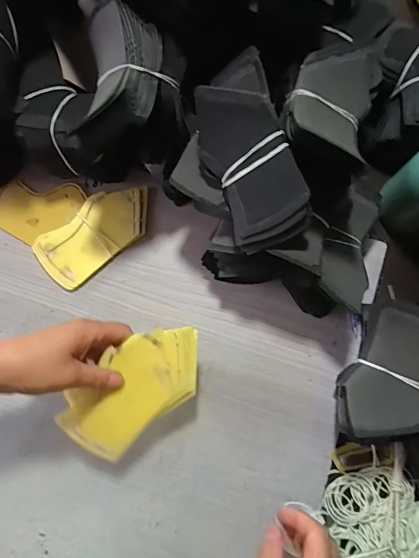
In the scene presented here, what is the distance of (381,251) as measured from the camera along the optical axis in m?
0.458

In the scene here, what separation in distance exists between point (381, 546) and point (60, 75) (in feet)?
2.000

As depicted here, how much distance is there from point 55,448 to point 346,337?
362 millimetres

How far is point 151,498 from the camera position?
42.0cm

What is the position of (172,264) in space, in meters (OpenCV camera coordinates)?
(-0.047, -0.018, 0.467)

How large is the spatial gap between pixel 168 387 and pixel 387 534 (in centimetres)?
27.8

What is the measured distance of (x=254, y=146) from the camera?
1.079 feet

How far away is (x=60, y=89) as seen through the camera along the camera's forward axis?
411mm

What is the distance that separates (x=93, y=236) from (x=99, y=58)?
19.7 centimetres

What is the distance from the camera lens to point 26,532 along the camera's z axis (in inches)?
16.25

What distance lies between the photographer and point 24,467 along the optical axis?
428 millimetres

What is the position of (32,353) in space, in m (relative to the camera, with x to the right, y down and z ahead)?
(-0.154, 0.065, 0.323)

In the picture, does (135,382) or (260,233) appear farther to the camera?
(135,382)

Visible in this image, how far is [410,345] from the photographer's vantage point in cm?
36.8

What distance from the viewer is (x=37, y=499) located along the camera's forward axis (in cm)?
42.1

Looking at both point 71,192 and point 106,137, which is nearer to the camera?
point 106,137

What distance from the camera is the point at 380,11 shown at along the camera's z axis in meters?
0.428

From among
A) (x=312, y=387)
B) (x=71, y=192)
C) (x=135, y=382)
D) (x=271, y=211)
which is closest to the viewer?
(x=271, y=211)

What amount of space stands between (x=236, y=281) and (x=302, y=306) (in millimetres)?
85

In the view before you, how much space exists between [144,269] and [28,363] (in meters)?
0.188

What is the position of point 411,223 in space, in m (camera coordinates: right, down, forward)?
(0.238, -0.065, 0.439)

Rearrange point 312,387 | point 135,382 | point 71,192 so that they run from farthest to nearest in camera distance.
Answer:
point 71,192 → point 312,387 → point 135,382

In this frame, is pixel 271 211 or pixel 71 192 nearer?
pixel 271 211
